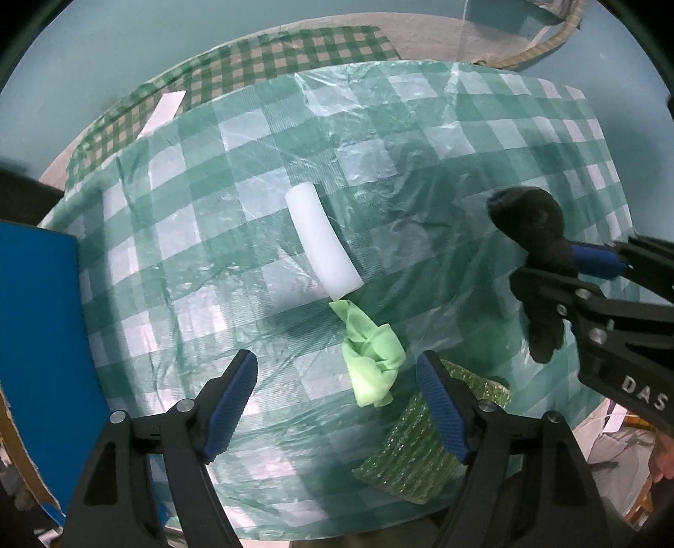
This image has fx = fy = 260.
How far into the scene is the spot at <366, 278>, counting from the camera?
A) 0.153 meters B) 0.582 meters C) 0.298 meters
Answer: A
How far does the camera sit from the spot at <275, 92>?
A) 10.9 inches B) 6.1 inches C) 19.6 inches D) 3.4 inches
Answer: B
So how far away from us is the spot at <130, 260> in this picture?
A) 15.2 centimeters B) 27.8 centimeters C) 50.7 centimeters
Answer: A
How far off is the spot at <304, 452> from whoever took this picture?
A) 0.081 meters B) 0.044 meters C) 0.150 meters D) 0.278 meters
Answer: C
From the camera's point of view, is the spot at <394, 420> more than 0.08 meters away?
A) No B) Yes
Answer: B
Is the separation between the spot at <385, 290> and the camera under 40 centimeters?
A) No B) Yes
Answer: B
